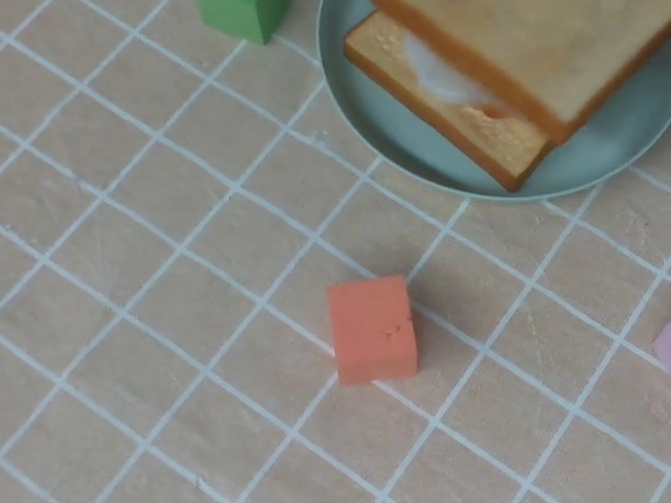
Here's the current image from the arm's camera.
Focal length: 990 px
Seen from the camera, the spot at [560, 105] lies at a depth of 44.1 centimeters.
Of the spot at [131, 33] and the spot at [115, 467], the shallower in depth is the spot at [115, 467].
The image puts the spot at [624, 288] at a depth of 45.6 centimeters.
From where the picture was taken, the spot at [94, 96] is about 51.6 centimeters away.
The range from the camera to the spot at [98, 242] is 48.3 centimeters.
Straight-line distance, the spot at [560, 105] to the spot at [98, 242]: 22.5 centimeters.
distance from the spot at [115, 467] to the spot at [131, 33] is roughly 22.4 centimeters
